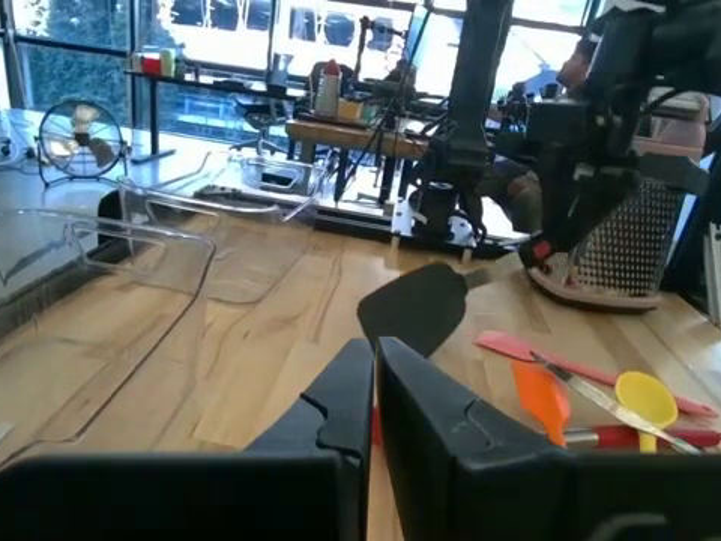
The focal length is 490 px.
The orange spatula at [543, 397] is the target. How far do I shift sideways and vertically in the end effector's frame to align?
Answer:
14.7 centimetres right; 15.4 centimetres down
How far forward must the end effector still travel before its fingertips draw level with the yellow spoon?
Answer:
23.5 centimetres
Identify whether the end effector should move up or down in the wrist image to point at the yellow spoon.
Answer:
down
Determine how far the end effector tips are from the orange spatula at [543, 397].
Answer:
30.2 centimetres
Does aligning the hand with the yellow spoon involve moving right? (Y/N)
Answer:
Y
